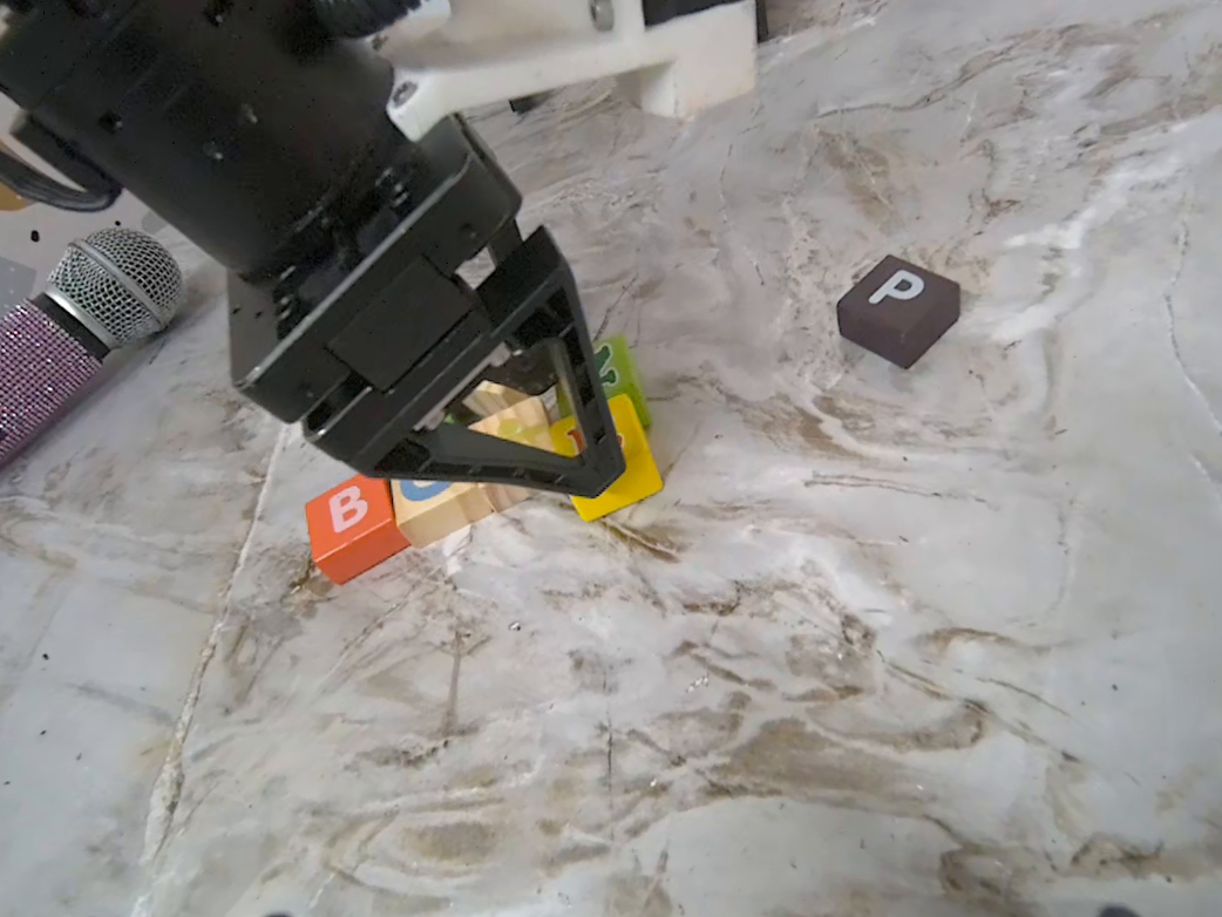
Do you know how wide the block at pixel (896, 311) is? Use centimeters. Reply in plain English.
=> About 3.3 cm.
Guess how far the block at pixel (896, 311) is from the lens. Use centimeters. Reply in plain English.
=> Depth: 26.0 cm.
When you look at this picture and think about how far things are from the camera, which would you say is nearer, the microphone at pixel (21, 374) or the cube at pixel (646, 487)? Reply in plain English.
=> Closer: the cube
